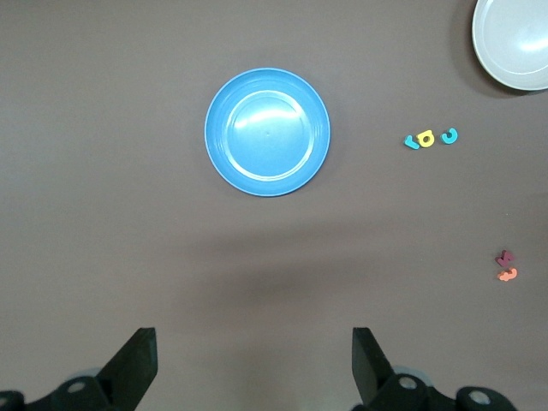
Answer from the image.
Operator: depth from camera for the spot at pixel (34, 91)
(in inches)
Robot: approximately 21.1 in
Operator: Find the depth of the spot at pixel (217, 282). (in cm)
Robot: approximately 58.6 cm
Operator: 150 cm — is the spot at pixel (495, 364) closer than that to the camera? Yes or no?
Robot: yes
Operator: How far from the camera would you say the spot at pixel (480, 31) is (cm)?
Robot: approximately 50.7 cm
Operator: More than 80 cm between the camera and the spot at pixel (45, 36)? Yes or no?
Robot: no
